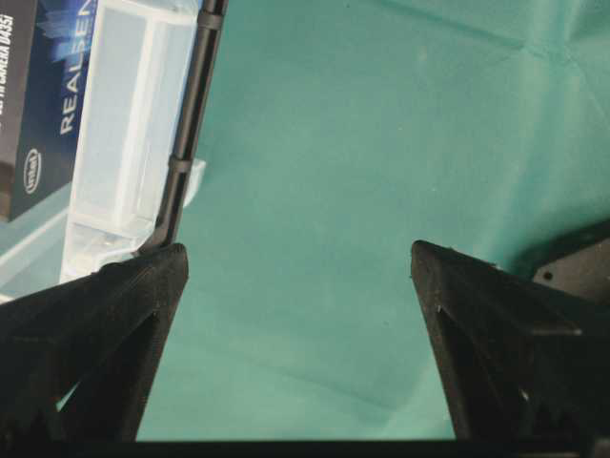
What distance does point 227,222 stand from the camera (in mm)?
380

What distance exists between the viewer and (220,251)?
0.388 metres

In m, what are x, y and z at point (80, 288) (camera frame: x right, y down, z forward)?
(-0.041, 0.010, 0.115)

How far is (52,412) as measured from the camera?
0.096 m

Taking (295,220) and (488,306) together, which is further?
(295,220)

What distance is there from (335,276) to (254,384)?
0.100 meters

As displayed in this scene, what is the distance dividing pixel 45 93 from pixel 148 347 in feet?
0.524

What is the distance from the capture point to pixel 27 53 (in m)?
0.231

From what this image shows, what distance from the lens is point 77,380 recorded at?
10.0 centimetres

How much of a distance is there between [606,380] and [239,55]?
296mm

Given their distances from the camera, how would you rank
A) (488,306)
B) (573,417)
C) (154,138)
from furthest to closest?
1. (154,138)
2. (488,306)
3. (573,417)

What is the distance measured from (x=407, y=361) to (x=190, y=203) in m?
0.171

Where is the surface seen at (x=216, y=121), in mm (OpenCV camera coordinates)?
(-48, -66, 356)

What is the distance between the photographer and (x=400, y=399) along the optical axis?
0.413 m

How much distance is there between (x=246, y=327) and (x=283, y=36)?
184 millimetres

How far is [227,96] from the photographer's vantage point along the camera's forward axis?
350 mm

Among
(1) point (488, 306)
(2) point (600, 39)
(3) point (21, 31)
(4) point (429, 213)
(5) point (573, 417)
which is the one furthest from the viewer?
(4) point (429, 213)

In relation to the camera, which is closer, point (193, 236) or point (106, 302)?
point (106, 302)

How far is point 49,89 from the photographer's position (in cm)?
25.3

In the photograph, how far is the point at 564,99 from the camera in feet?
1.081

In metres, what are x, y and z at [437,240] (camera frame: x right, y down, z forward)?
(0.081, 0.002, 0.368)

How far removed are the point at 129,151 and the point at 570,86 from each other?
0.793 ft
